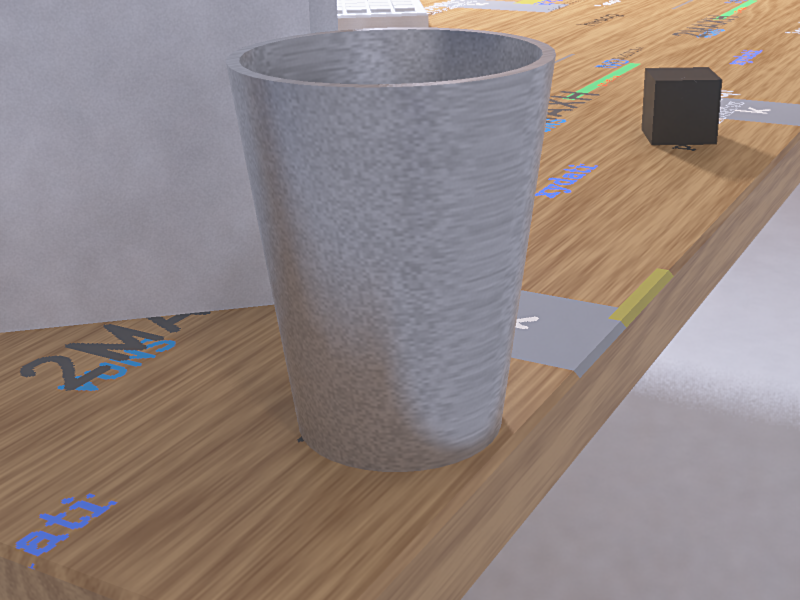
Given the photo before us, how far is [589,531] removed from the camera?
175.4 cm

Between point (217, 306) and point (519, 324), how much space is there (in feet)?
0.325

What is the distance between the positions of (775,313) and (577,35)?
1.815m

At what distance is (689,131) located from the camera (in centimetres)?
55.4

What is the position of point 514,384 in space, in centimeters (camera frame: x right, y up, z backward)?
(3.2, -2.4, -32.0)

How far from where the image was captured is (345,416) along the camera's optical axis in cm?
27.3

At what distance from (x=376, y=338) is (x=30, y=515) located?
0.295 feet

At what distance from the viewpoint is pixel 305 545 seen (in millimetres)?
250

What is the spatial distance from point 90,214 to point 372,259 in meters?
0.139

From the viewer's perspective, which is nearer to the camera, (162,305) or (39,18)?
(39,18)

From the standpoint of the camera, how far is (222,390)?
0.321m

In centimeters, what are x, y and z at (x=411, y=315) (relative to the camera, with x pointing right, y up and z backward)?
(0.3, -0.3, -25.7)

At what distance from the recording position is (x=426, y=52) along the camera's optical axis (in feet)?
0.979

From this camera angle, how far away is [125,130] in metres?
0.347

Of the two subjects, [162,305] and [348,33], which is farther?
[162,305]

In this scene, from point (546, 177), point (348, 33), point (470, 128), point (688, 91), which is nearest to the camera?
point (470, 128)

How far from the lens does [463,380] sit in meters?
0.270
